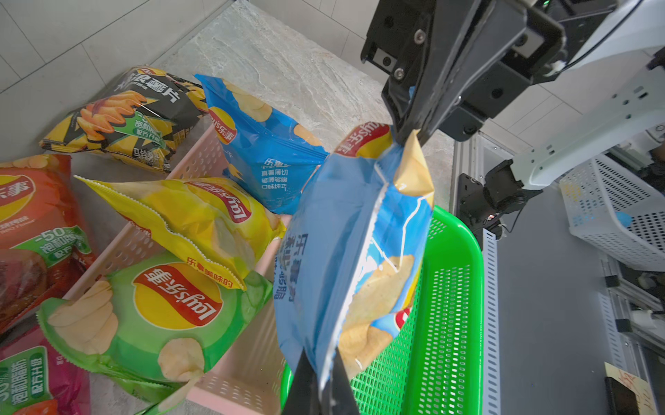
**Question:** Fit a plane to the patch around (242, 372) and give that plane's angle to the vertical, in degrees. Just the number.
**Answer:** 90

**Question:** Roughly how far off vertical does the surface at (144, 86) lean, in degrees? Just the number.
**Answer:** 76

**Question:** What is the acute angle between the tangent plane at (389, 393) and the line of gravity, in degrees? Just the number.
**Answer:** 89

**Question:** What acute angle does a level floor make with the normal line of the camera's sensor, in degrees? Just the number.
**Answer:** 57

